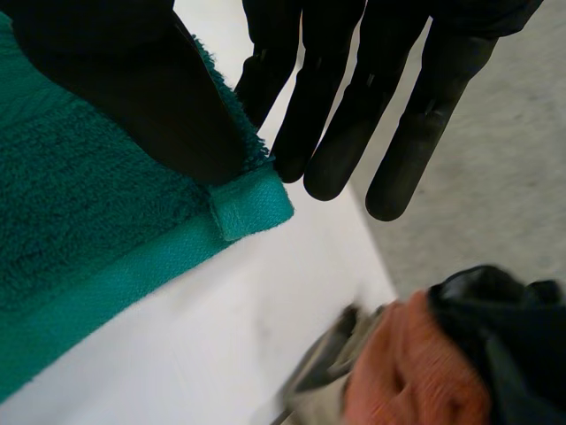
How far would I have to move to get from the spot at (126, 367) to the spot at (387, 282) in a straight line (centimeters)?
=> 50.8 cm
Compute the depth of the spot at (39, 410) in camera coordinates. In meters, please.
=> 0.134 m
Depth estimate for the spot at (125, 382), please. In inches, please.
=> 6.5 in
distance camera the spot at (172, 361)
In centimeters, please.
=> 19.0 cm
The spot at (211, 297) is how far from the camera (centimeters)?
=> 23.1 cm
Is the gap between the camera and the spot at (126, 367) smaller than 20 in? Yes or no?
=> Yes
